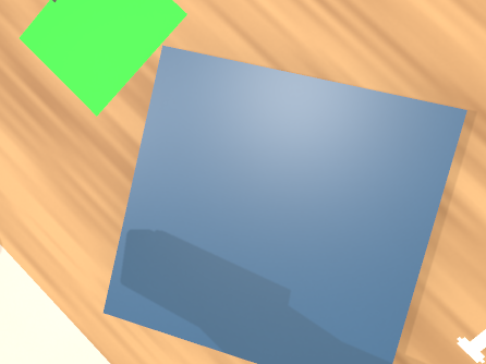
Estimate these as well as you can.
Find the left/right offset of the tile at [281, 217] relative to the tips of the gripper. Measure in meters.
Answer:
right by 0.010 m
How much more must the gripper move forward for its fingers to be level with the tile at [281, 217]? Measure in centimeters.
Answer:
3.0 cm
